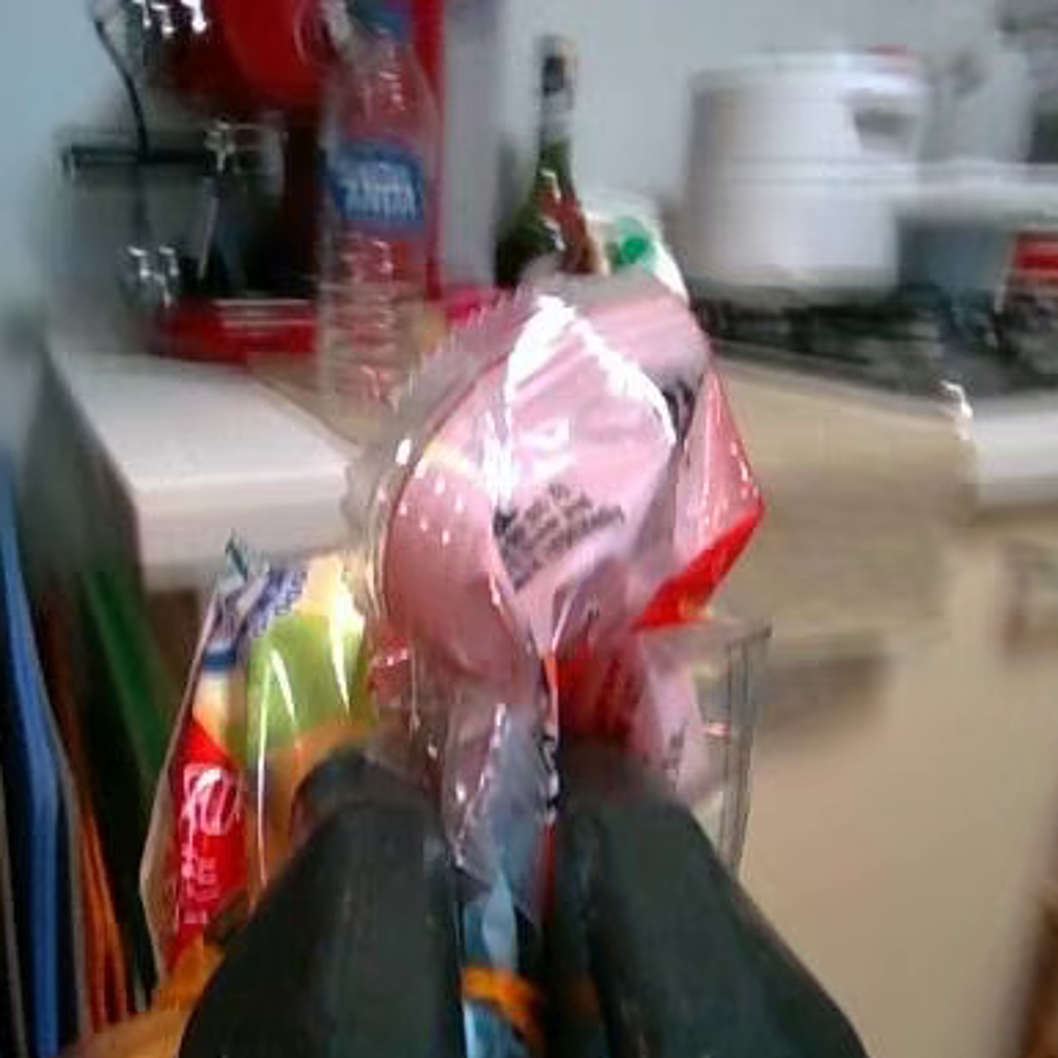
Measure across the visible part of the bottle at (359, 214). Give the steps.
Physical span ≈ 6.3 cm
Edge pixels: (320, 212), (430, 220)
Apparent span = √((430 - 320)² + (220 - 212)²) = 110 px
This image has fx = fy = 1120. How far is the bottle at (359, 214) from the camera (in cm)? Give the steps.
Depth = focal length × physical span / apparent span = 1120 × 6.3 / 110 = 64.1 cm
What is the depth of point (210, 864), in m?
0.115
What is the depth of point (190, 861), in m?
0.115
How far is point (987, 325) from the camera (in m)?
0.887
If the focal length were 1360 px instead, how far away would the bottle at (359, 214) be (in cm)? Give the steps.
Depth = focal length × physical span / apparent span = 1360 × 6.3 / 110 = 77.9 cm
